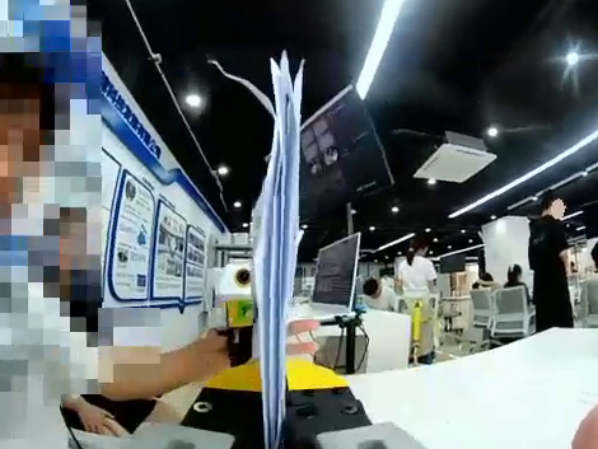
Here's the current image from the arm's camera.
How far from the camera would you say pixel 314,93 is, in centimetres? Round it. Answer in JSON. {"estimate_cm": 259}
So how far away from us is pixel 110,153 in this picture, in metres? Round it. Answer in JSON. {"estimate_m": 1.72}
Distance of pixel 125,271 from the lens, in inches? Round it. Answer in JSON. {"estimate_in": 77}
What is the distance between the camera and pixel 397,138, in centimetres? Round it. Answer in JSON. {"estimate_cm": 314}
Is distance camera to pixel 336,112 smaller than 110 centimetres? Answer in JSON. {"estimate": true}
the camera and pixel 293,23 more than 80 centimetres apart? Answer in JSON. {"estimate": true}
